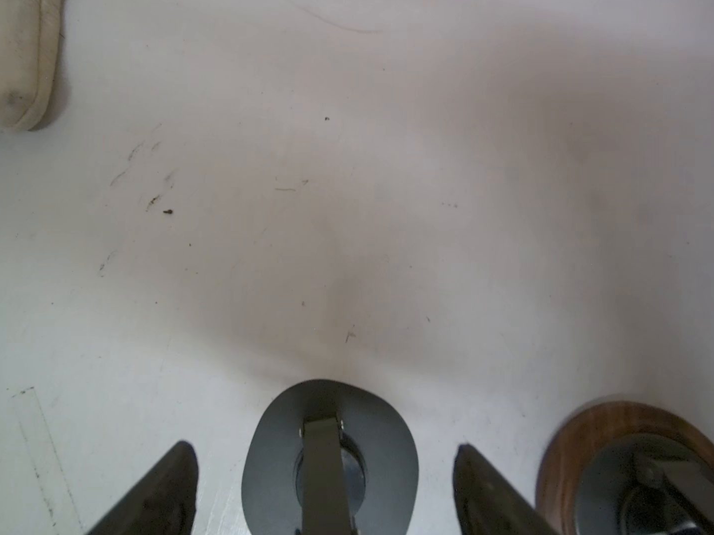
From where the camera sits, does the spot at (x=709, y=532) lie nearer than the spot at (x=639, y=154)?
Answer:
Yes.
Need the farther of the spot at (x=573, y=12) and the spot at (x=430, y=243) from the camera.
Answer:
The spot at (x=573, y=12).
Depth of the spot at (x=479, y=407) from the viewer? No need to be exact.
Answer:
170 mm.
Can you tell how far the spot at (x=240, y=208) is from the camera? No need to be exact.
Answer:
178 mm.
Depth of the spot at (x=573, y=223) from the viewer? No need to be exact.
Answer:
192 mm.
